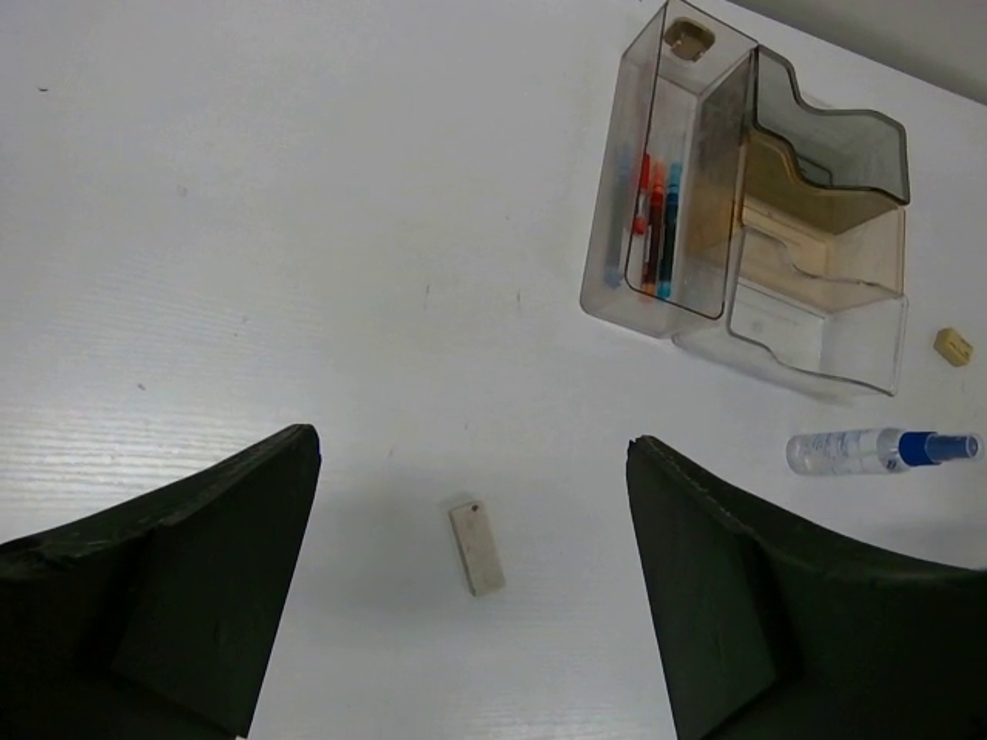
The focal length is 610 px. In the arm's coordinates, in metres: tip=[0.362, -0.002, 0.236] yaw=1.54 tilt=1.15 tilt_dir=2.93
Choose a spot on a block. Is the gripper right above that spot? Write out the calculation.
Block: at (471, 523)
Where the gripper would land: (344, 484)
Gap right in the image ≈ 0.076 m
Gap up in the image ≈ -0.022 m
Image right, in the arm's axes = (cos(yaw), sin(yaw)) = (cos(1.54), sin(1.54)) = (0.031, 1.000)
Image up, in the arm's axes = (-sin(yaw), cos(yaw)) = (-1.000, 0.031)
Move = gap right × image right + gap up × image up = 0.076 × (0.031, 1.000) + (-0.022) × (-1.000, 0.031) = (0.024, 0.075) m
Goal = tip + move = (0.362, -0.002) + (0.024, 0.075) = (0.386, 0.073) m
Distance to move = √(0.024² + 0.075²) = 0.079 m
Lined up (within 0.02 m)? 0.079 ≥ 0.02, so no
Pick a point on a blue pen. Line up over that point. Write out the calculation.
Blue pen: at (666, 265)
Where the gripper would land: (344, 484)
Gap right in the image ≈ 0.226 m
Gap up in the image ≈ 0.167 m
Image right, in the arm's axes = (cos(yaw), sin(yaw)) = (cos(1.54), sin(1.54)) = (0.031, 1.000)
Image up, in the arm's axes = (-sin(yaw), cos(yaw)) = (-1.000, 0.031)
Move = gap right × image right + gap up × image up = 0.226 × (0.031, 1.000) + 0.167 × (-1.000, 0.031) = (-0.160, 0.231) m
Goal = tip + move = (0.362, -0.002) + (-0.160, 0.231) = (0.202, 0.229) m
Distance to move = √((-0.160)² + 0.231²) = 0.281 m
Lined up before moving (within 0.02 m)? 0.281 ≥ 0.02, so no
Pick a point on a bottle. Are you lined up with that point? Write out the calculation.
Bottle: at (858, 450)
Where the gripper would land: (344, 484)
Gap right in the image ≈ 0.342 m
Gap up in the image ≈ 0.029 m
Image right, in the arm's axes = (cos(yaw), sin(yaw)) = (cos(1.54), sin(1.54)) = (0.031, 1.000)
Image up, in the arm's axes = (-sin(yaw), cos(yaw)) = (-1.000, 0.031)
Move = gap right × image right + gap up × image up = 0.342 × (0.031, 1.000) + 0.029 × (-1.000, 0.031) = (-0.018, 0.343) m
Goal = tip + move = (0.362, -0.002) + (-0.018, 0.343) = (0.344, 0.341) m
Distance to move = √((-0.018)² + 0.343²) = 0.343 m
Lined up (within 0.02 m)? 0.343 ≥ 0.02, so no
